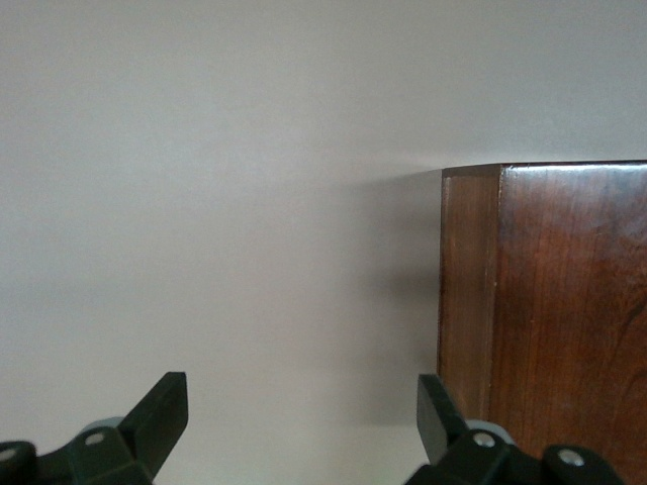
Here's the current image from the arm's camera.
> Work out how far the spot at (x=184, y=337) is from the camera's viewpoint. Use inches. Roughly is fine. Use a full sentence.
Along the camera's viewing axis, the spot at (x=184, y=337) is 25 in out.
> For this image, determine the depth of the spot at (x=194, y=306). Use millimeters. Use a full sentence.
The distance from the camera to the spot at (x=194, y=306) is 620 mm.
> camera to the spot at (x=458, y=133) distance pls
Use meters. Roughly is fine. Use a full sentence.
The spot at (x=458, y=133) sits 0.56 m from the camera.
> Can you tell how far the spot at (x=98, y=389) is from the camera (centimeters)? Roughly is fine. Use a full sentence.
The spot at (x=98, y=389) appears at a camera distance of 65 cm.
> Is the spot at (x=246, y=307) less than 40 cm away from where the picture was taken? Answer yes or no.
no
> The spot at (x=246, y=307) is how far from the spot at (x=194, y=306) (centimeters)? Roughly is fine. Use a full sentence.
distance from the spot at (x=194, y=306) to the spot at (x=246, y=307) is roughly 8 cm
